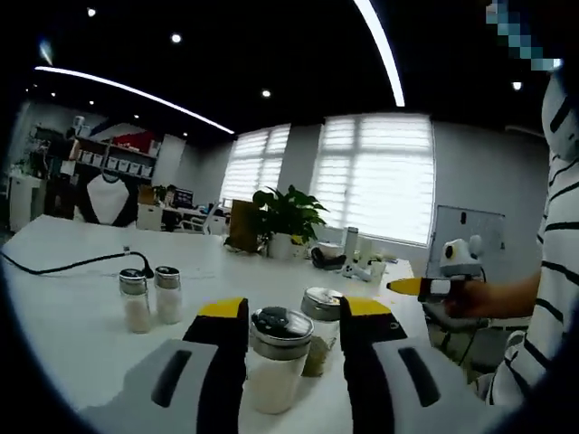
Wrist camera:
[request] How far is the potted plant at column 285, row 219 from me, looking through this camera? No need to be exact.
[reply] 3 feet
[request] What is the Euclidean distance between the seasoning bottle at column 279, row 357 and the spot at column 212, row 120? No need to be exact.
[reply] 13 feet
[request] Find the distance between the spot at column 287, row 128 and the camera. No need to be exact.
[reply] 11 feet
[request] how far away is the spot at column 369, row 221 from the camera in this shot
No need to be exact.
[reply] 7 feet
